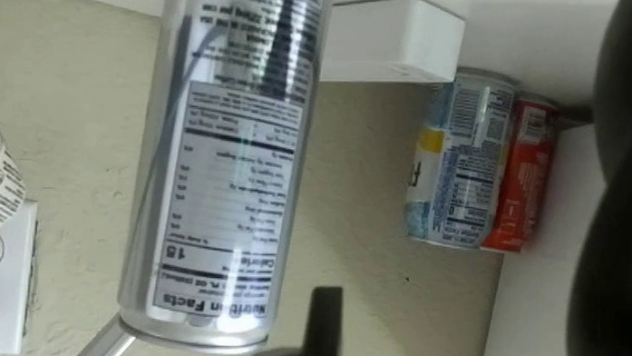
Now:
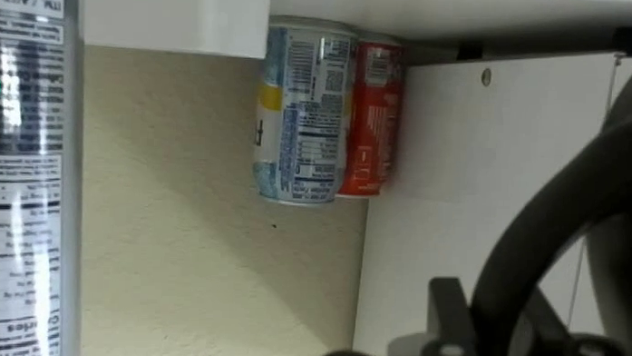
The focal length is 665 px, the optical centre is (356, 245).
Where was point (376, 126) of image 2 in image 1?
[526, 183]
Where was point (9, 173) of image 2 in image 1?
[263, 113]
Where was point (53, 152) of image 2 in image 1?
[298, 103]
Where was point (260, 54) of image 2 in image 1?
[450, 76]
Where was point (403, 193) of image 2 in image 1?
[545, 253]
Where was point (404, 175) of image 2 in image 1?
[549, 235]
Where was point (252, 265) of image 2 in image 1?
[381, 315]
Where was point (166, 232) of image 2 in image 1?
[306, 270]
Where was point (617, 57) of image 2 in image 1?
out of view
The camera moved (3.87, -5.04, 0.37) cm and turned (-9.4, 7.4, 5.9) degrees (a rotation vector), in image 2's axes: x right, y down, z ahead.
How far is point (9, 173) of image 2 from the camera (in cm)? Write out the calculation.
Same point in image 1: (263, 113)
Lens distortion: small
Without the rotation = (263, 113) rotated by (9.4, -7.4, -5.9) degrees = (146, 5)
Shift in y = 5 − 173 = -168 px
Pixels from centre = 5 − 245 = -240 px
Depth = (focal length × move down − pixels from centre × move ahead) / shift = (665 × (-5.04) − (-240) × 0.37) / (-168) = (-3351.6 − (-88.8)) / (-168) = -3262.8 / (-168) = 19.4 cm
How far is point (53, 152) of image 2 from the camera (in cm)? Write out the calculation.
Same point in image 1: (298, 103)
Lens distortion: small
Without the rotation = (298, 103) rotated by (9.4, -7.4, -5.9) degrees = (183, -9)
Shift in y = -9 − 152 = -161 px
Pixels from centre = -9 − 245 = -254 px
Depth = (focal length × move down − pixels from centre × move ahead) / shift = (665 × (-5.04) − (-254) × 0.37) / (-161) = (-3351.6 − (-93.98)) / (-161) = -3257.62 / (-161) = 20.2 cm
